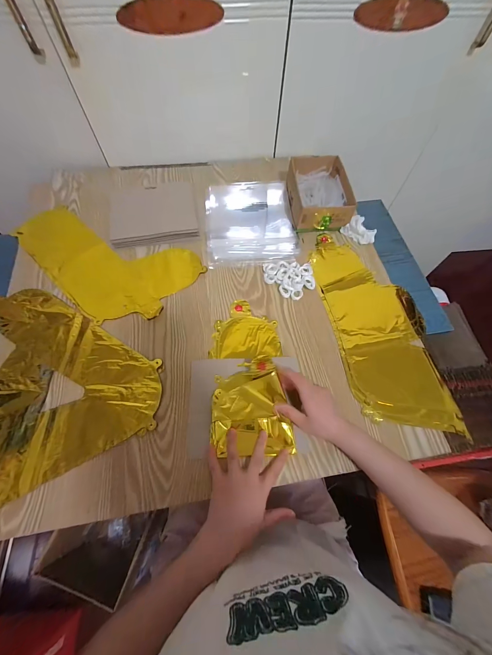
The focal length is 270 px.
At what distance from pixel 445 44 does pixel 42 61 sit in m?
0.962

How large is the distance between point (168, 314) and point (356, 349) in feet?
1.228

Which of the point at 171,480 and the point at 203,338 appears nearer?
the point at 171,480

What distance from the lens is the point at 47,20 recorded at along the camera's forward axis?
496mm

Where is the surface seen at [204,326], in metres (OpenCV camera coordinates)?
(-0.081, -0.003, 0.523)

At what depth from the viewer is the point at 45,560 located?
2.349 feet

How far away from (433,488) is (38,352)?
669 millimetres

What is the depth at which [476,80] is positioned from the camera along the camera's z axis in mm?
708

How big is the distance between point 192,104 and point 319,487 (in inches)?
37.27

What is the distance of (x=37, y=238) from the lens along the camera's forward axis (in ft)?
1.993

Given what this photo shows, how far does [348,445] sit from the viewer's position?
40.6cm

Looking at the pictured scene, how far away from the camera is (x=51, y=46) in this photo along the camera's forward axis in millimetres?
531

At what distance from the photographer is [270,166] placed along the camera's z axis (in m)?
0.755

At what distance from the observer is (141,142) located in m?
0.707

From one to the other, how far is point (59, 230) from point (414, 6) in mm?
884

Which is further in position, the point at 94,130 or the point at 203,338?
the point at 94,130

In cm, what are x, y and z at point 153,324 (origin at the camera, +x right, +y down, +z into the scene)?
(-18.2, -0.6, 52.2)

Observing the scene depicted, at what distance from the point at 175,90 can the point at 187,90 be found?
29 millimetres

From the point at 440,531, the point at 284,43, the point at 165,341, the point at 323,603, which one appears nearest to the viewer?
the point at 323,603

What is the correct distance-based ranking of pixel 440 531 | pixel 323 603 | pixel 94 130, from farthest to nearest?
pixel 94 130 > pixel 440 531 > pixel 323 603

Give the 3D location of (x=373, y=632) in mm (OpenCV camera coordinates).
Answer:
(106, 254, 219)

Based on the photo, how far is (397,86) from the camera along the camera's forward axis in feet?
2.648

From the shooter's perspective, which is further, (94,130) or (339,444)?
(94,130)
